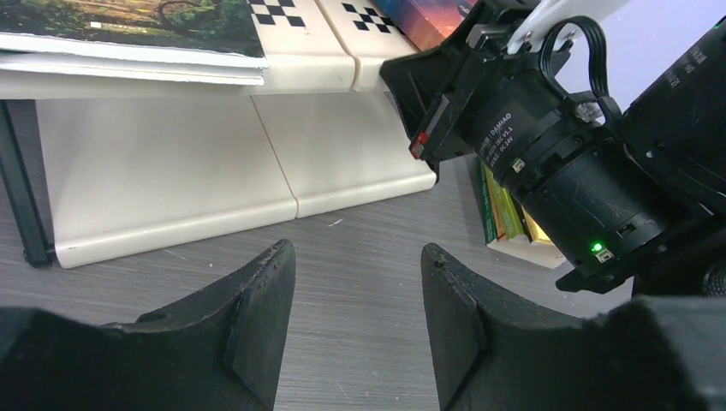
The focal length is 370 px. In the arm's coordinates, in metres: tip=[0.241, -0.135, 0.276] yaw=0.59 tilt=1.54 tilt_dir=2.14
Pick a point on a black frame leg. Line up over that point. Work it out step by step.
Black frame leg: at (38, 253)
Going straight down, the gripper lands at: (248, 381)
Offset right in the image ≈ -0.194 m
Offset up in the image ≈ 0.086 m
Image right, in the arm's axes = (cos(yaw), sin(yaw)) = (cos(0.59), sin(0.59)) = (0.831, 0.556)
Image up, in the arm's axes = (-sin(yaw), cos(yaw)) = (-0.556, 0.831)
Move = offset right × image right + offset up × image up = -0.194 × (0.831, 0.556) + 0.086 × (-0.556, 0.831) = (-0.209, -0.036) m
New position = tip + move = (0.241, -0.135) + (-0.209, -0.036) = (0.032, -0.171) m
Distance to move = √((-0.209)² + (-0.036)²) = 0.212 m
Lined up already (within 0.02 m)? 0.212 ≥ 0.02, so no
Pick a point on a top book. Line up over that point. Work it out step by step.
Top book: at (427, 19)
Going straight down, the gripper lands at: (248, 381)
Offset right in the image ≈ 0.060 m
Offset up in the image ≈ 0.241 m
Image right, in the arm's axes = (cos(yaw), sin(yaw)) = (cos(0.59), sin(0.59)) = (0.831, 0.556)
Image up, in the arm's axes = (-sin(yaw), cos(yaw)) = (-0.556, 0.831)
Move = offset right × image right + offset up × image up = 0.060 × (0.831, 0.556) + 0.241 × (-0.556, 0.831) = (-0.084, 0.234) m
New position = tip + move = (0.241, -0.135) + (-0.084, 0.234) = (0.157, 0.099) m
Distance to move = √((-0.084)² + 0.234²) = 0.249 m
Lined up already (within 0.02 m)? 0.249 ≥ 0.02, so no
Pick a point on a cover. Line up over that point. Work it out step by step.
Cover: at (193, 25)
Going straight down, the gripper lands at: (248, 381)
Offset right in the image ≈ -0.097 m
Offset up in the image ≈ 0.130 m
Image right, in the arm's axes = (cos(yaw), sin(yaw)) = (cos(0.59), sin(0.59)) = (0.831, 0.556)
Image up, in the arm's axes = (-sin(yaw), cos(yaw)) = (-0.556, 0.831)
Move = offset right × image right + offset up × image up = -0.097 × (0.831, 0.556) + 0.130 × (-0.556, 0.831) = (-0.153, 0.054) m
New position = tip + move = (0.241, -0.135) + (-0.153, 0.054) = (0.088, -0.081) m
Distance to move = √((-0.153)² + 0.054²) = 0.162 m
Lined up already (within 0.02 m)? 0.162 ≥ 0.02, so no
